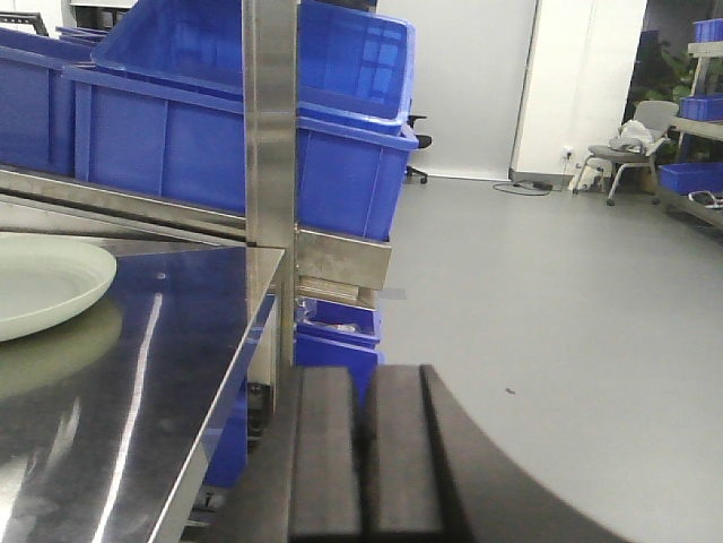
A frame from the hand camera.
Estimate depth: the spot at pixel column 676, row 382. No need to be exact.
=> The camera sees the spot at pixel column 676, row 382 at a depth of 210cm.
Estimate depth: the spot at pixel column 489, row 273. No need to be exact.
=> The camera sees the spot at pixel column 489, row 273 at a depth of 316cm.
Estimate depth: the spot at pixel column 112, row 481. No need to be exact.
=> The camera sees the spot at pixel column 112, row 481 at a depth of 30cm.
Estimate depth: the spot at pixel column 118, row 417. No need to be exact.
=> The camera sees the spot at pixel column 118, row 417 at a depth of 35cm.
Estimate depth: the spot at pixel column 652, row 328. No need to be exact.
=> The camera sees the spot at pixel column 652, row 328 at a depth of 252cm.
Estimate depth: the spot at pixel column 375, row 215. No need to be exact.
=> The camera sees the spot at pixel column 375, row 215 at a depth of 79cm.
